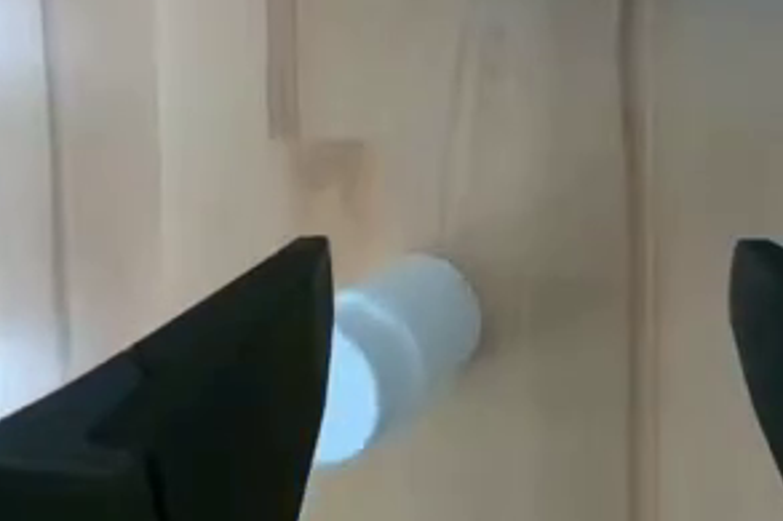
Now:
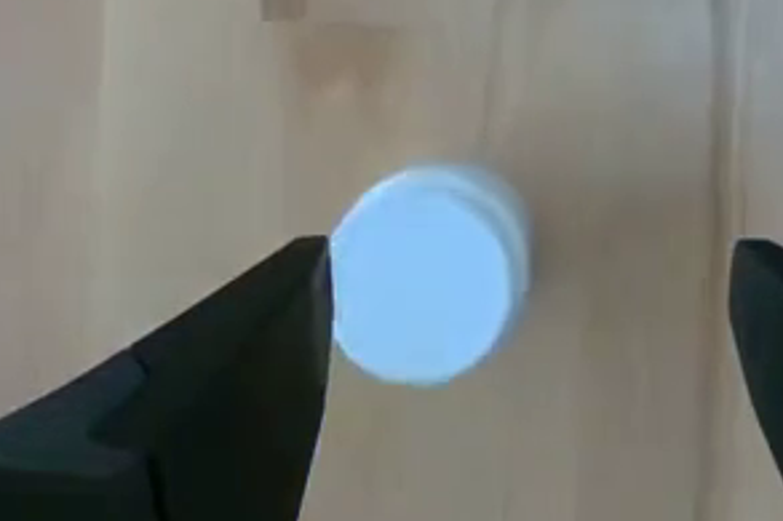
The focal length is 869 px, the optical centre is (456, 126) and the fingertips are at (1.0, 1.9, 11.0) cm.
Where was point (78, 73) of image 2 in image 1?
[147, 181]
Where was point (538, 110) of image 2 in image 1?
[482, 207]
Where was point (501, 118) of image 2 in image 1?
[453, 212]
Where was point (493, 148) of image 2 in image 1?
[448, 238]
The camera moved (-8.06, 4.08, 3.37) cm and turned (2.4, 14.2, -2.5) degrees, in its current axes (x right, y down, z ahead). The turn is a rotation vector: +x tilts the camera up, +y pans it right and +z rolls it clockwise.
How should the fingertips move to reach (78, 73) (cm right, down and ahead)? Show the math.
Match in image 1: (147, 181)
Lens distortion: small
With the camera's turn undone = (147, 181) rotated by (-2.4, -14.2, 2.5) degrees = (-130, 207)
Parallax in x = -130 - 78 = -208 px
Pixels from centre = -130 - 456 = -586 px
Depth = (focal length · move right - pixels from centre · move ahead) / parallax = (869 · (-8.06) - (-586) · 3.37) / (-208) = (-7004.14 - (-1974.82)) / (-208) = -5029.32 / (-208) = 24.2 cm
Right of the camera = (x - centre x) · depth / focal length = (78 - 456) · 24.2 / 869 = -10.5 cm
Down from the camera = (y - centre y) · depth / focal length = (73 - 126) · 24.2 / 869 = -1.5 cm
Offset = (right, down, depth) - fingertips = (-10.5, -1.5, 24.2) - (1.0, 1.9, 11.0) = (-11.5, -3.4, 13.2) cm
If I closed now, would that point be between the fingertips? no
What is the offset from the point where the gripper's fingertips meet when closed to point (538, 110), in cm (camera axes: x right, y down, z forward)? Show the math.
Match in image 1: (482, 207)
Lens distortion: small
With the camera's turn undone = (482, 207) rotated by (-2.4, -14.2, 2.5) degrees = (259, 243)
Parallax in x = 259 - 538 = -279 px
Pixels from centre = 259 - 456 = -197 px
Depth = (focal length · move right - pixels from centre · move ahead) / parallax = (869 · (-8.06) - (-197) · 3.37) / (-279) = (-7004.14 - (-663.89)) / (-279) = -6340.25 / (-279) = 22.7 cm
Right of the camera = (x - centre x) · depth / focal length = (538 - 456) · 22.7 / 869 = 2.1 cm
Down from the camera = (y - centre y) · depth / focal length = (110 - 126) · 22.7 / 869 = -0.4 cm
Offset = (right, down, depth) - fingertips = (2.1, -0.4, 22.7) - (1.0, 1.9, 11.0) = (1.1, -2.3, 11.7) cm
If I closed now, would that point be between the fingertips? no
